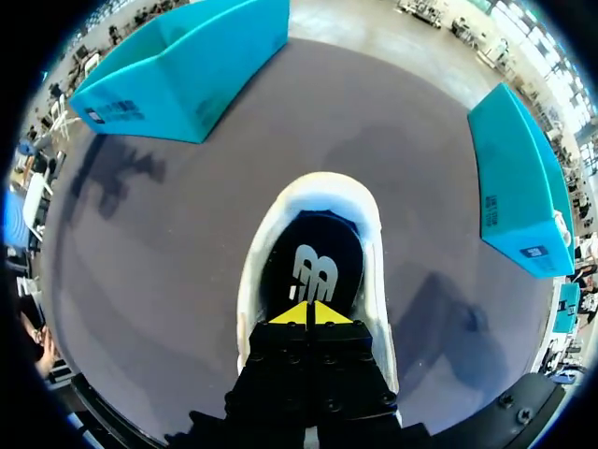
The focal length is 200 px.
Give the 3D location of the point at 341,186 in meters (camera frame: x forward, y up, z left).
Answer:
(0.087, 0.020, -0.013)

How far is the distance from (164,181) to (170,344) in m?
0.198

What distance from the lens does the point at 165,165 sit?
19.3 centimetres

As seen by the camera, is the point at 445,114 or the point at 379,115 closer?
the point at 379,115

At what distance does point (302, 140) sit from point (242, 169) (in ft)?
0.253

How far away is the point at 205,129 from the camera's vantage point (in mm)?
192

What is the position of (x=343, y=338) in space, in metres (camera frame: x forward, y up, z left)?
(0.072, -0.045, -0.013)

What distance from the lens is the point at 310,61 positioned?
0.828 ft

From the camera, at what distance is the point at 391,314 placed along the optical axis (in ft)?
0.618

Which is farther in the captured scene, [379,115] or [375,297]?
[379,115]

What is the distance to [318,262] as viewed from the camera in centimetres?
11.5

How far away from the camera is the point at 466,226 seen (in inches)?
8.68

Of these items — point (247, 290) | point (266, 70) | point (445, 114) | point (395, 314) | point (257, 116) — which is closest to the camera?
point (247, 290)

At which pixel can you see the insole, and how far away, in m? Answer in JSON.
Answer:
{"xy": [314, 267], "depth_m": 0.116}

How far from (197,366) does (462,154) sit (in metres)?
0.488

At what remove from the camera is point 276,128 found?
0.707 ft

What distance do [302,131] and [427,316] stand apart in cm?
27.2

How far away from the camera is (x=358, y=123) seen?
23.0cm
